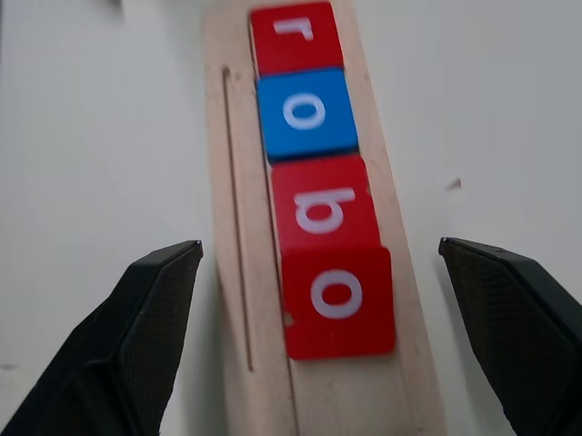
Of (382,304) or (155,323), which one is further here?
(382,304)

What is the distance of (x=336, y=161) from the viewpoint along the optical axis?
0.375 feet

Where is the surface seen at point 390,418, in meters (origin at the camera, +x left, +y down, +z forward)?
(-0.028, 0.055, 0.097)

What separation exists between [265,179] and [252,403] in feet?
0.225

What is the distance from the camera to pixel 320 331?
9.8cm

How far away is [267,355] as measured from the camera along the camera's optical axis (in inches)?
4.12

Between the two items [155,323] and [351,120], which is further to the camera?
[351,120]

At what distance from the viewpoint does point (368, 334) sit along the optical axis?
0.097 meters

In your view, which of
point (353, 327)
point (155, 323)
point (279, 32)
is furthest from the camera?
point (279, 32)

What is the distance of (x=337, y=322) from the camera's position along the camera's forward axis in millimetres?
98

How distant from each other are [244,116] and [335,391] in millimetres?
93

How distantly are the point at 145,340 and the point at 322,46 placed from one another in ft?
0.375

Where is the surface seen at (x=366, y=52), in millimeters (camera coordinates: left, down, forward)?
(-30, -62, 133)

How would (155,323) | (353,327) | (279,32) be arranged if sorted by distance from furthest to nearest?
1. (279,32)
2. (353,327)
3. (155,323)

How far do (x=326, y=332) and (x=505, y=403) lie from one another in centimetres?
4.3

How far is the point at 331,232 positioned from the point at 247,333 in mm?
39

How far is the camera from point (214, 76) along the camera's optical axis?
0.134 metres

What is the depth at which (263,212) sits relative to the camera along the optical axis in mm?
117

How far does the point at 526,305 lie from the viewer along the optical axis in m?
0.067

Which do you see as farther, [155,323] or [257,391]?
[257,391]

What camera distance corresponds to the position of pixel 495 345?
0.254ft

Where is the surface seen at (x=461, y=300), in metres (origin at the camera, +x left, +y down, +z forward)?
(-0.045, 0.021, 0.091)

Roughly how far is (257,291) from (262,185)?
0.034 m
